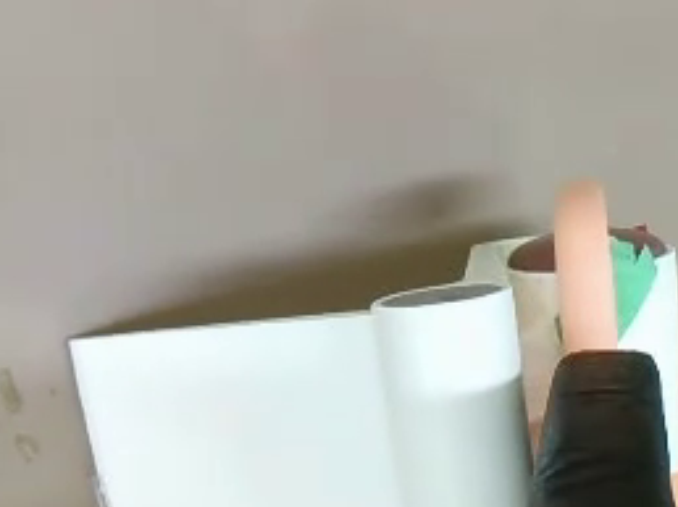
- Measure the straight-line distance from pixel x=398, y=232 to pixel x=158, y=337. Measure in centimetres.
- About 8.1 cm apart.
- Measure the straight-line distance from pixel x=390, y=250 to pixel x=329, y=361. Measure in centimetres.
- About 7.7 cm apart.
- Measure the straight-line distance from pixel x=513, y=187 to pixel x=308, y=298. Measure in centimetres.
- About 7.2 cm apart.
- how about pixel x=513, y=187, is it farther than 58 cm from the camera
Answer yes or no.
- no
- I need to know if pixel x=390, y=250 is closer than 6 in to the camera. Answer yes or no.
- no
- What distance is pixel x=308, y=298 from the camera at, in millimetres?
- 253 mm from the camera.
